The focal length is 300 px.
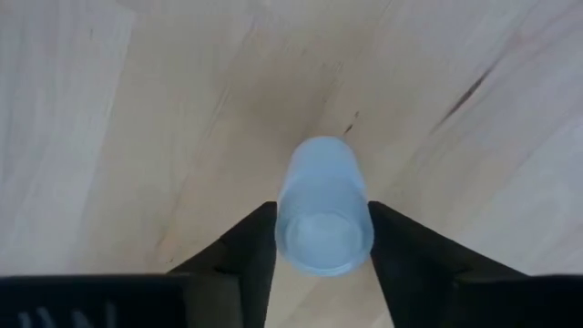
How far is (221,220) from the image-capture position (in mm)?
166

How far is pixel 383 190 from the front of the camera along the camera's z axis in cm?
15.0

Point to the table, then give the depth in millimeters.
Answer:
[137,137], 151 millimeters

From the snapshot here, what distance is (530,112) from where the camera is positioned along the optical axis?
0.129m

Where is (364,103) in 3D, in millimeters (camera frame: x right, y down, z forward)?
(32, -29, 135)

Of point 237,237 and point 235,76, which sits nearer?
point 237,237

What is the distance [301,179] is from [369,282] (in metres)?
0.106

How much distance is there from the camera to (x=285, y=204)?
0.092 metres

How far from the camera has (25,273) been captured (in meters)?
0.197

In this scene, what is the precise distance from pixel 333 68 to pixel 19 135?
6.68 inches

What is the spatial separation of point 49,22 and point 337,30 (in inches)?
5.15

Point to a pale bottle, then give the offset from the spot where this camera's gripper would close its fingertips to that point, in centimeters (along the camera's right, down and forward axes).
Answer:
(324, 209), offset (-0.1, -0.7, -2.3)

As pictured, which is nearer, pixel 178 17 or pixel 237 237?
pixel 237 237

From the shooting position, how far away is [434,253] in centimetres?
6.6

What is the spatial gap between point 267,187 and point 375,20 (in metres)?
0.092

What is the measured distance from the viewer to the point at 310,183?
9.7 centimetres

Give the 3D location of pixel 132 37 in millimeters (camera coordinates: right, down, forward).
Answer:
(-73, -59, 133)

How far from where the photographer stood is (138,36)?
0.132 meters
